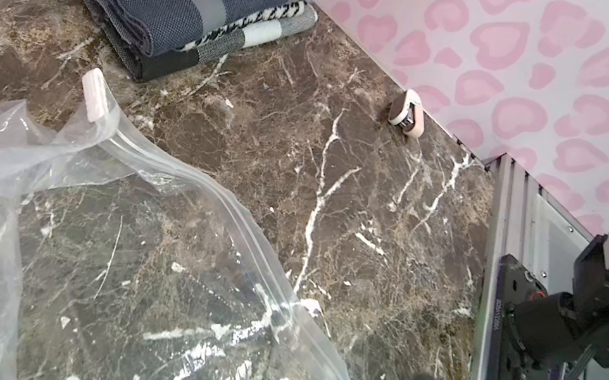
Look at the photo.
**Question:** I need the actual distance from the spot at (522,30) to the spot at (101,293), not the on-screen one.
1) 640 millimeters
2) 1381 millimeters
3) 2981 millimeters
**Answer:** 1)

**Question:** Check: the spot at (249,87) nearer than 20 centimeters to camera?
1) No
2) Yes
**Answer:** 1)

